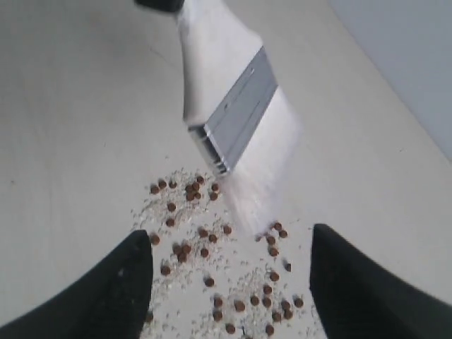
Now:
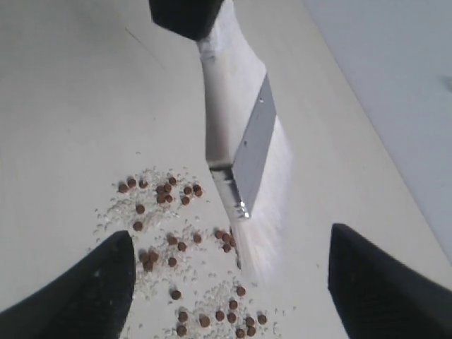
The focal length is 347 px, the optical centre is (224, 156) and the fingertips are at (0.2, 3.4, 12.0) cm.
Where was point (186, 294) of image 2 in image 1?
[219, 282]
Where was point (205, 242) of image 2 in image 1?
[235, 233]
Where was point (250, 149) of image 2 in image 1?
[233, 111]
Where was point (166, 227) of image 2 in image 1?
[196, 222]
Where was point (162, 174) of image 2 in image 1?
[190, 174]
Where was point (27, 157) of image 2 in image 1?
[70, 169]
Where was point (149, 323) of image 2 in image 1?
[186, 309]
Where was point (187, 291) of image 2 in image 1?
[220, 278]
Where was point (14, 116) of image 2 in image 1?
[58, 134]
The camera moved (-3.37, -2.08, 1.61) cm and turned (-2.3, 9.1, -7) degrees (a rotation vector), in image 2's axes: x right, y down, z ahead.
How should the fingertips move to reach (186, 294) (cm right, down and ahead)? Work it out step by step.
In image 1: (219, 282)
Lens distortion: small
Without the rotation = (219, 282) rotated by (2.3, -9.1, 7) degrees = (149, 264)
Parallax in x = 149 − 186 = -37 px
Pixels from centre = 149 − 224 = -75 px
Depth = (focal length × move right − pixels from centre × move ahead) / parallax = (347 × (-3.37) − (-75) × 1.61) / (-37) = (-1169.39 − (-120.75)) / (-37) = -1048.64 / (-37) = 28.3 cm
Right of the camera = (x − centre x) × depth / focal length = (186 − 224) × 28.3 / 347 = -3.1 cm
Down from the camera = (y − centre y) × depth / focal length = (294 − 156) × 28.3 / 347 = 11.3 cm
From the fingertips = (right, down, depth) − fingertips = (-3.1, 11.3, 28.3) − (0.2, 3.4, 12.0) = (-3.3, 7.9, 16.3) cm
Is that point where the fingertips would close? no
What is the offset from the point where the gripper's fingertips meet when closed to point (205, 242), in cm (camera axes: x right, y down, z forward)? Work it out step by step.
In image 1: (235, 233)
Lens distortion: small
Without the rotation = (235, 233) rotated by (2.3, -9.1, 7) degrees = (171, 217)
Parallax in x = 171 − 205 = -34 px
Pixels from centre = 171 − 224 = -53 px
Depth = (focal length × move right − pixels from centre × move ahead) / parallax = (347 × (-3.37) − (-53) × 1.61) / (-34) = (-1169.39 − (-85.33)) / (-34) = -1084.06 / (-34) = 31.9 cm
Right of the camera = (x − centre x) × depth / focal length = (205 − 224) × 31.9 / 347 = -1.7 cm
Down from the camera = (y − centre y) × depth / focal length = (242 − 156) × 31.9 / 347 = 7.9 cm
From the fingertips = (right, down, depth) − fingertips = (-1.7, 7.9, 31.9) − (0.2, 3.4, 12.0) = (-1.9, 4.5, 19.9) cm
Is that point where the fingertips would close? no
